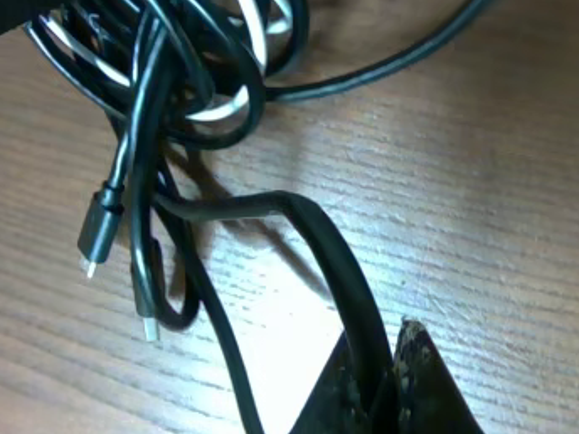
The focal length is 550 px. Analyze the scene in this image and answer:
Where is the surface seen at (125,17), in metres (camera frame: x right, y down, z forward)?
(-0.046, -0.057, 0.161)

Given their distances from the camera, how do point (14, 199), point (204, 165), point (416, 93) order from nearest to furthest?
point (416, 93), point (204, 165), point (14, 199)

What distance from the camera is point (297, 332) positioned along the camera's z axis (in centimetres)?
18.5

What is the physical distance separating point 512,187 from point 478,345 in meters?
0.051

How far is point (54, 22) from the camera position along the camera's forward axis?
0.525ft

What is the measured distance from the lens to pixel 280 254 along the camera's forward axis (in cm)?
18.1

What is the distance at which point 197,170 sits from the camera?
184mm

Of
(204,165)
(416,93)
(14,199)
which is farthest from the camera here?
(14,199)

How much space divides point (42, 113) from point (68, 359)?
0.087m

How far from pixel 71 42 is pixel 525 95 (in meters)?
0.132

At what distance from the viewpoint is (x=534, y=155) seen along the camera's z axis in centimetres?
15.3

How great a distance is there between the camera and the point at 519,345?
6.47 inches

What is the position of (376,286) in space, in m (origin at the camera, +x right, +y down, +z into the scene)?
(0.028, 0.022, 0.174)

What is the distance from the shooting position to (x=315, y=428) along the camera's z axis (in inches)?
2.56

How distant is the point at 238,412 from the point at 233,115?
0.334 feet

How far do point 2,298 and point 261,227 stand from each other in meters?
0.102

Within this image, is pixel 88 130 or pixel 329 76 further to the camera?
pixel 88 130

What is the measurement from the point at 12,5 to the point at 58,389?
14.0cm

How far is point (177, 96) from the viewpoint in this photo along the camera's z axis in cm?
16.7

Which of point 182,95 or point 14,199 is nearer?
point 182,95

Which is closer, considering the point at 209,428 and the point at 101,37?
the point at 101,37

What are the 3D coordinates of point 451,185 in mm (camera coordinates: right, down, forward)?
(50, -9, 161)

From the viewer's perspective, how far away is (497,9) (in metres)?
0.149
